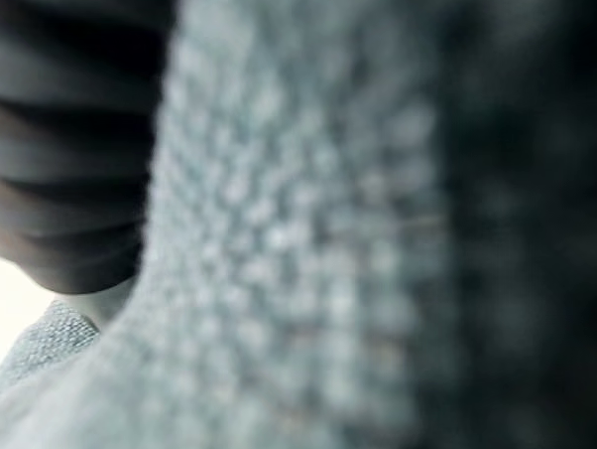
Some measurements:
[request] Estimate the distance from the camera to point <557, 300>.
[reply] 0.042m
[request] Which of point <46, 36> and point <529, 387> is at the greater distance from the camera?
[reply] point <46, 36>
[request] Which of the two, point <505, 149> or point <105, 87>, is further from the camera?
[reply] point <105, 87>
[request] Give the depth of point <214, 395> relative to the camera.
[reply] 0.044m
[request] Say the depth of point <59, 65>.
[reply] 0.077m
[request] Based on this photo, what's the distance between point <505, 149> and point <214, 395>?
[reply] 0.057m
[request] Estimate the real-world distance between point <529, 387> and point <46, 36>.
[reply] 0.122m
